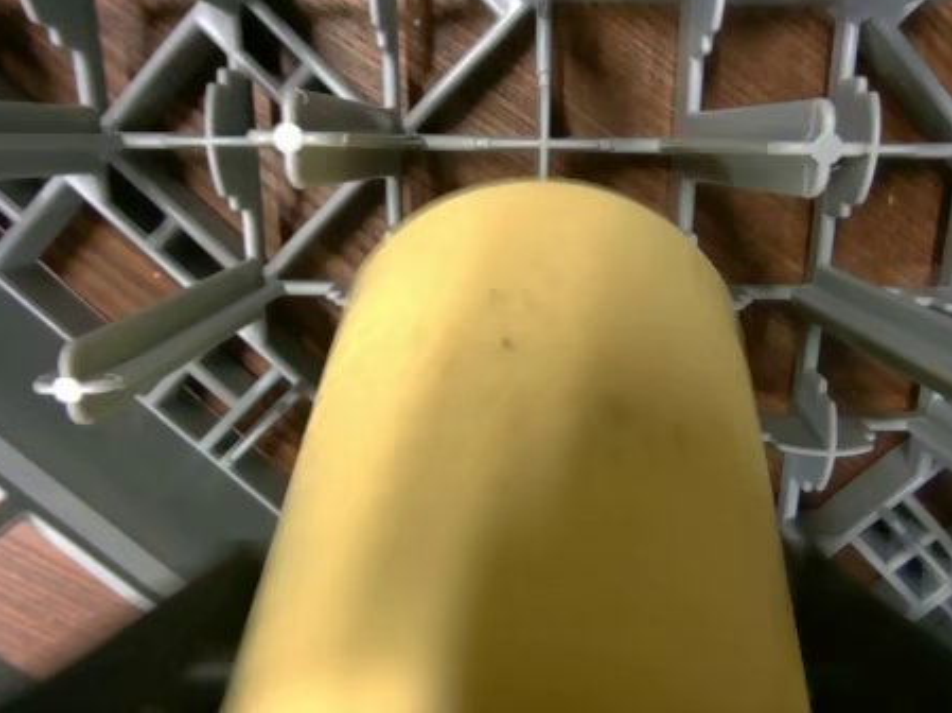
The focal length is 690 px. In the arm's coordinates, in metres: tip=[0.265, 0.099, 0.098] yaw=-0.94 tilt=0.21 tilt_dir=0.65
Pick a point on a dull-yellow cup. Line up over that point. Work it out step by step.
Dull-yellow cup: at (531, 461)
Where the gripper would land: (530, 363)
Error right in the picture ≈ 0.001 m
Error up in the picture ≈ 0.024 m (measured parallel to the ground, though from here the point appears below the landing spot)
Picture right, in the arm's axes = (cos(yaw), sin(yaw)) = (cos(-0.94), sin(-0.94)) = (0.590, -0.808)
Picture up, in the arm's axes = (-sin(yaw), cos(yaw)) = (0.808, 0.590)
Move = error right · picture right + error up · picture up = 0.001 · (0.590, -0.808) + 0.024 · (0.808, 0.590) = (0.020, 0.013) m
New position = tip + move = (0.265, 0.099) + (0.020, 0.013) = (0.285, 0.112) m
Distance to move = √(0.020² + 0.013²) = 0.024 m
Lined up to begin with (within 0.02 m)? 0.024 ≥ 0.02, so no
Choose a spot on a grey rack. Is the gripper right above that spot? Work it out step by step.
Grey rack: at (872, 141)
Where the gripper would land: (530, 363)
Error right in the picture ≈ 0.076 m
Error up in the picture ≈ 0.061 m
Picture right, in the arm's axes = (cos(yaw), sin(yaw)) = (cos(-0.94), sin(-0.94)) = (0.590, -0.808)
Picture up, in the arm's axes = (-sin(yaw), cos(yaw)) = (0.808, 0.590)
Move = error right · picture right + error up · picture up = 0.076 · (0.590, -0.808) + 0.061 · (0.808, 0.590) = (0.094, -0.025) m
New position = tip + move = (0.265, 0.099) + (0.094, -0.025) = (0.359, 0.074) m
Distance to move = √(0.094² + (-0.025)²) = 0.097 m
Lined up (within 0.02 m)? 0.097 ≥ 0.02, so no
